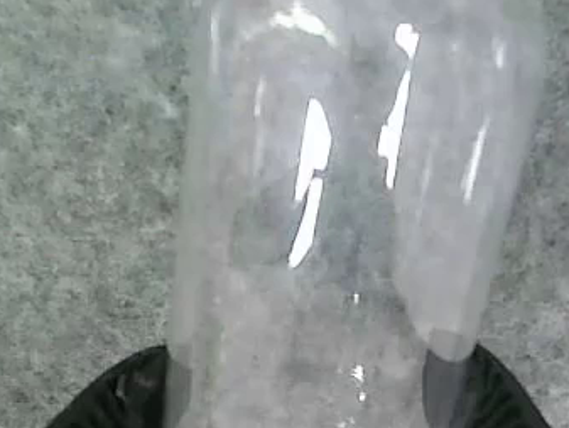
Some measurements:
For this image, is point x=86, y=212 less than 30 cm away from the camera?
Yes.
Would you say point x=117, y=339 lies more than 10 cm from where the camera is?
Yes.
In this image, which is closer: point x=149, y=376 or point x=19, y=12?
Point x=149, y=376.
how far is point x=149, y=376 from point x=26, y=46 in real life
Roughly 6.9 cm.
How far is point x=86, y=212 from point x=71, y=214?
Roughly 0.3 cm.
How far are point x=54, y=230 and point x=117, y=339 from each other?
Roughly 2.8 cm.
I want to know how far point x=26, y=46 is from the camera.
Roughly 14.9 cm.
